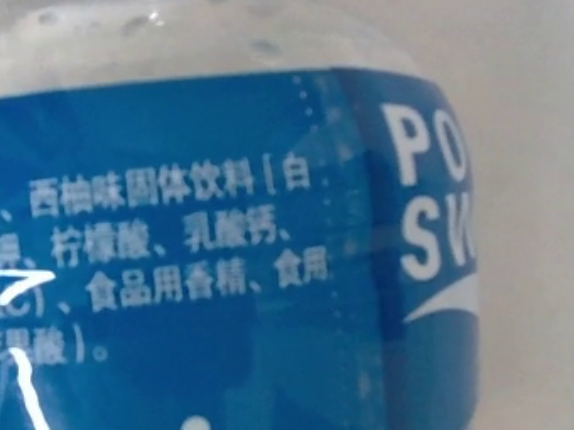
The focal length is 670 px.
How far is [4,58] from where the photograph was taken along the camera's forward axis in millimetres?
56

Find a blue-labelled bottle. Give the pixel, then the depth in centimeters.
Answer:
[159, 366], 5.0 centimeters

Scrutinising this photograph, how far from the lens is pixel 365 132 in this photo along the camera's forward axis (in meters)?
0.06

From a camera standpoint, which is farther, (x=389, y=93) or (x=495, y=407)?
(x=495, y=407)

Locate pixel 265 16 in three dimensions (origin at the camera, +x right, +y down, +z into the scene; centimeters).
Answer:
(-0.2, -1.8, 6.3)

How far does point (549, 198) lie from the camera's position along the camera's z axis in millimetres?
116

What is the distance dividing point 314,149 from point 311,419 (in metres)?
0.02

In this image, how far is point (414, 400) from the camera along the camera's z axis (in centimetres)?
6.2

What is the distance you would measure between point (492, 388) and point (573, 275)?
0.02 meters

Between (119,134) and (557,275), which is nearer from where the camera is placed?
(119,134)

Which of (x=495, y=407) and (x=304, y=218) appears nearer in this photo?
(x=304, y=218)

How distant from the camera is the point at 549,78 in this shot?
0.376ft

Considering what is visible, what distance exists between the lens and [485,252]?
0.11 meters

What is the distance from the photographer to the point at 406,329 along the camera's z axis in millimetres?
62

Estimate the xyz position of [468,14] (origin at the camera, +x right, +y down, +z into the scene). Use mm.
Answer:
(28, -31, 111)

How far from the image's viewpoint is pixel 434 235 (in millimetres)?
65

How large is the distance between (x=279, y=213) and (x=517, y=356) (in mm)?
77

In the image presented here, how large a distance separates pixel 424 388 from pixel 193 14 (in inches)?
1.59
